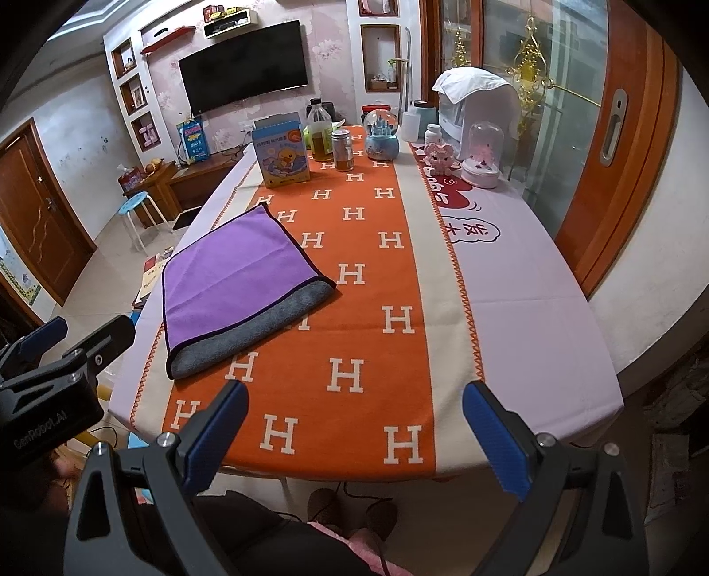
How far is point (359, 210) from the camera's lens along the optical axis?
55.5 cm

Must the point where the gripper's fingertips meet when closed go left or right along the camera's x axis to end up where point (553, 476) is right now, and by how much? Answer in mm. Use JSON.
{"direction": "right", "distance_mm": 56}

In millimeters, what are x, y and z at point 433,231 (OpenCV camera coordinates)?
(152, -143, 498)

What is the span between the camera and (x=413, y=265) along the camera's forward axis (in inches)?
17.59

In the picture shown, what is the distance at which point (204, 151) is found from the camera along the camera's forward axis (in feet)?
6.53

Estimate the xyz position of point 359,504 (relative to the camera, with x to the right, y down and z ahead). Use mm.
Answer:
(15, 736, 804)

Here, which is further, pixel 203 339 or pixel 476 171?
pixel 476 171

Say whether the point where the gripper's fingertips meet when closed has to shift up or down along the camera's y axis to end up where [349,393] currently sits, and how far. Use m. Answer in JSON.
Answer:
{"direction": "down", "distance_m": 0.073}

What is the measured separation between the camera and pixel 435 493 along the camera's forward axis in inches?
31.83

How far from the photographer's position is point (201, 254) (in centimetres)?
50.9

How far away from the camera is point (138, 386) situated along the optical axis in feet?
1.09

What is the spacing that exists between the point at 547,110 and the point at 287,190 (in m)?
0.84

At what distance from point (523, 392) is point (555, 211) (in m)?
0.59

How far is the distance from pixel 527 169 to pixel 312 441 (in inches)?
39.38

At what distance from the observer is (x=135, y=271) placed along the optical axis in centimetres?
172.6

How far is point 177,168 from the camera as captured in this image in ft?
6.60

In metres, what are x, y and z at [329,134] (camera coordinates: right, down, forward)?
(-0.074, -0.496, 0.674)

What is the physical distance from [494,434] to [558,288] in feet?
1.49

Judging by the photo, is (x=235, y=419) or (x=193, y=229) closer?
(x=235, y=419)

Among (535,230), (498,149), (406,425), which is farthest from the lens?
(498,149)

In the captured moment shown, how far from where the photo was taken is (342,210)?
0.56 metres

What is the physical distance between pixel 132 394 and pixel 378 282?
18.35 inches

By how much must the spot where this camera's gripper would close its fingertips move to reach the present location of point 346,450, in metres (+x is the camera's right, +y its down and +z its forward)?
(-0.011, 0.130, 0.151)

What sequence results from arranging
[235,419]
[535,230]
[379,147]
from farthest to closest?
[379,147] > [535,230] > [235,419]

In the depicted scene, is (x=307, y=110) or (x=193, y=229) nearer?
(x=193, y=229)

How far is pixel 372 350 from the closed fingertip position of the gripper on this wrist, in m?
0.23

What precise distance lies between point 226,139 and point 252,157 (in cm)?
174.9
